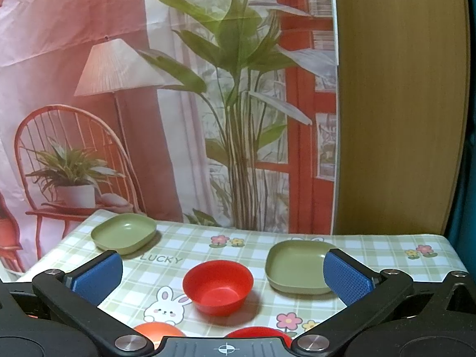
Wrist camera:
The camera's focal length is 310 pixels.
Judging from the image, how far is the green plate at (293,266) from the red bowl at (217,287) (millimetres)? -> 161 millimeters.
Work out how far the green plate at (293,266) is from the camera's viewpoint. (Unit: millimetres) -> 594 millimeters.
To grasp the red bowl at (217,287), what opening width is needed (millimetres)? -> 117 millimeters.
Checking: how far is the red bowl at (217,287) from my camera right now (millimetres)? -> 544 millimeters.
